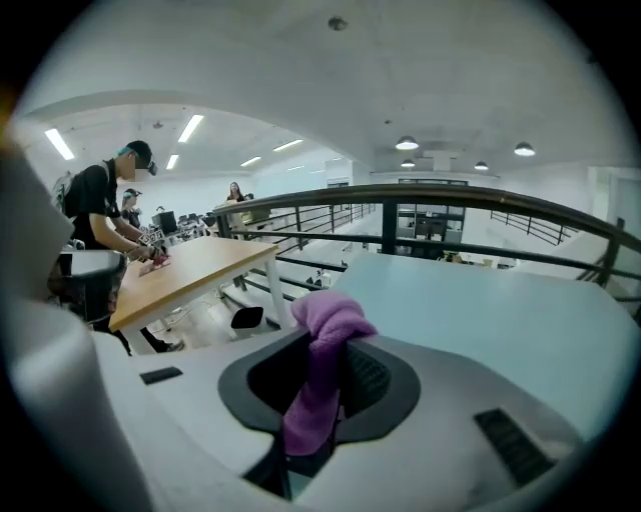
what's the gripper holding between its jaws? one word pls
Cloth
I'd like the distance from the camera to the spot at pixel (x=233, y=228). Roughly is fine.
1342 mm
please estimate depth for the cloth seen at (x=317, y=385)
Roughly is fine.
87 mm
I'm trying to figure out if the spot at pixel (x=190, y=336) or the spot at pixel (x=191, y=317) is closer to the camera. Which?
the spot at pixel (x=190, y=336)
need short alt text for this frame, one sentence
Wrist-camera view of a gripper holding a purple cloth beside a black railing, with people working at tables on the left.
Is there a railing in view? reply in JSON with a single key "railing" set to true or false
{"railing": true}
